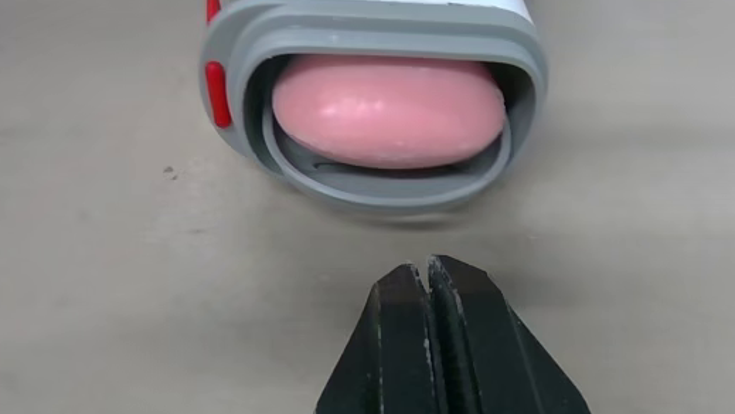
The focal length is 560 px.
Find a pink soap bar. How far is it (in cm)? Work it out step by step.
Location: (364, 111)
Edges: (273, 108), (504, 116)
Apparent size = √((504 − 273)² + (116 − 108)²) = 231 px
Actual size ≈ 4.9 cm
Distance = focal length × actual size / apparent size = 560 × 4.9 / 231 = 11.9 cm
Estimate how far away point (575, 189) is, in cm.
14.7
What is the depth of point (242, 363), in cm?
12.1
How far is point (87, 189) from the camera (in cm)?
14.0
